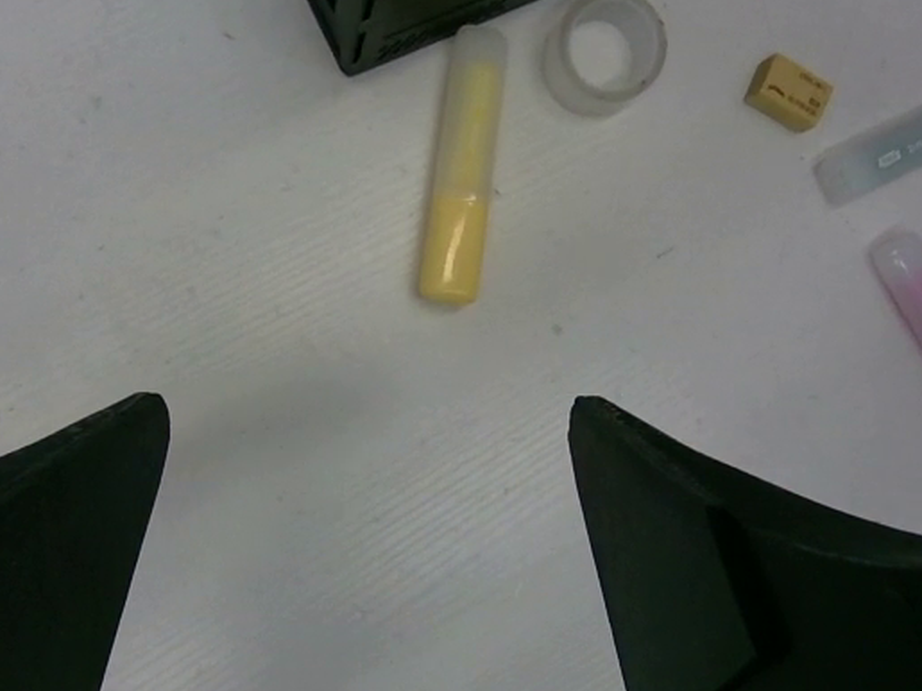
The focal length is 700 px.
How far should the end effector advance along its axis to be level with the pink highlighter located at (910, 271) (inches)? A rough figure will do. 6 in.
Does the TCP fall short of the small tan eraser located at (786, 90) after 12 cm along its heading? Yes.
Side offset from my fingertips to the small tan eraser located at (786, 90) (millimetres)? 183 mm right.
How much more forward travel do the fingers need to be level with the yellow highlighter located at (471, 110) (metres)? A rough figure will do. 0.17 m.
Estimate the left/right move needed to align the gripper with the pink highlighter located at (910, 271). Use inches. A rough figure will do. 10 in right.
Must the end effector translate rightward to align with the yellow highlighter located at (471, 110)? Yes.
